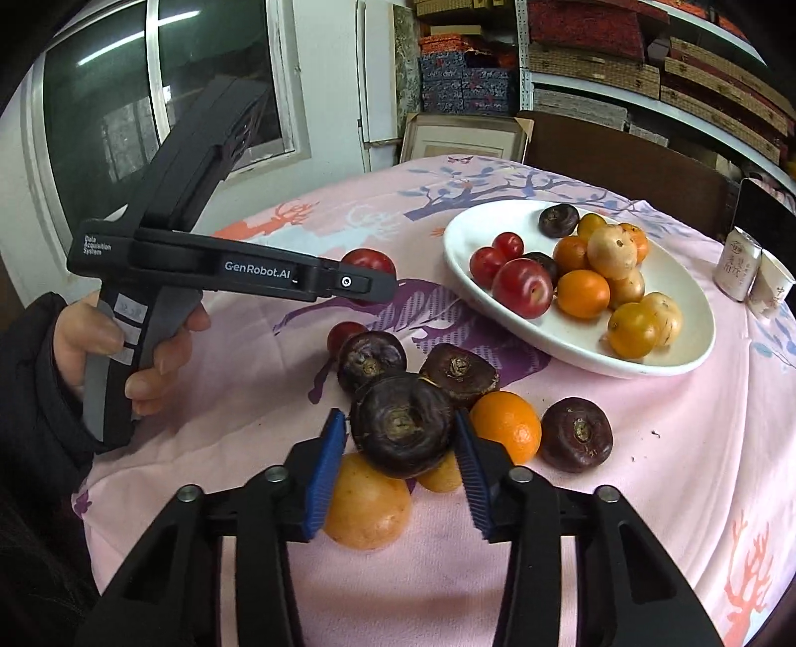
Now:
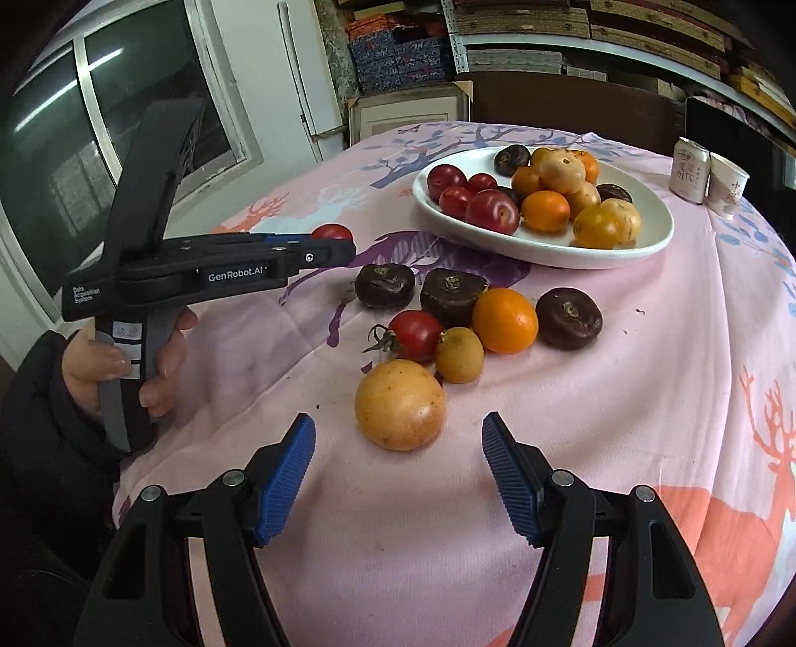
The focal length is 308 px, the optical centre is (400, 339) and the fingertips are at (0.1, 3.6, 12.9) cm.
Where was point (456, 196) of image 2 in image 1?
[488, 259]
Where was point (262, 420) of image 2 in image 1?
[224, 463]
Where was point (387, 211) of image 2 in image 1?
[413, 250]
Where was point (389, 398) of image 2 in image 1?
[348, 503]
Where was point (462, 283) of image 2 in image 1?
[468, 370]
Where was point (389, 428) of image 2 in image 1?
[341, 531]
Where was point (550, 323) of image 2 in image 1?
[554, 441]
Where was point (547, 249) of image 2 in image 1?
[572, 350]
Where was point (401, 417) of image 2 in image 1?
[356, 524]
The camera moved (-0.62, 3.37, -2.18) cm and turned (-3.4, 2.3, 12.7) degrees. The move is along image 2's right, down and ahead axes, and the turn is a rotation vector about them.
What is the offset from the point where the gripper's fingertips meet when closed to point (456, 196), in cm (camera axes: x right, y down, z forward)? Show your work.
Match in image 1: (488, 259)
Lens distortion: too large to triangulate
Depth ≈ 23.4 cm
Right of the camera ≈ 4.7 cm
Down from the camera ≈ -11.9 cm
From the fingertips = (right, down, depth) - fingertips = (4.7, -11.9, 23.4) - (0.1, 3.6, 12.9) = (4.6, -15.5, 10.5) cm
Between the fingers? no
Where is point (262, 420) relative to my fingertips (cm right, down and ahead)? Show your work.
Match in image 1: (224, 463)
Lens distortion: too large to triangulate
Depth ≈ 16.5 cm
Right of the camera ≈ -8.2 cm
Down from the camera ≈ 4.8 cm
From the fingertips = (right, down, depth) - fingertips = (-8.2, 4.8, 16.5) - (0.1, 3.6, 12.9) = (-8.3, 1.2, 3.6) cm
Between the fingers? no
